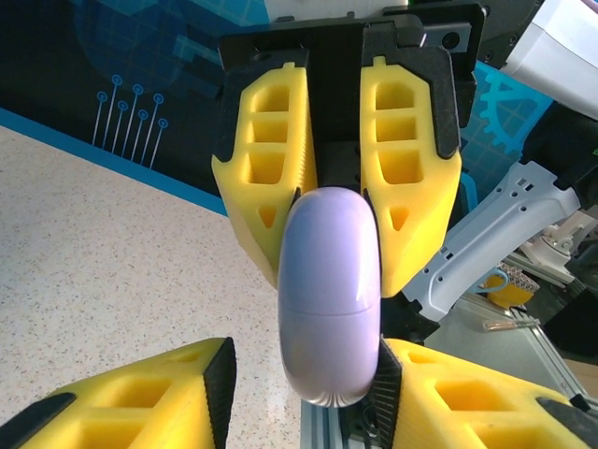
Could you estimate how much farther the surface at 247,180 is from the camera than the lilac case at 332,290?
~3.3 centimetres
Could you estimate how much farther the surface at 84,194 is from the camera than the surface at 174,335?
~12.6 centimetres
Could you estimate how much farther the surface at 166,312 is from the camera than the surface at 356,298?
~37.4 centimetres
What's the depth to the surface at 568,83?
~27.3 centimetres
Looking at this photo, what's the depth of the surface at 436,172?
~9.0 centimetres
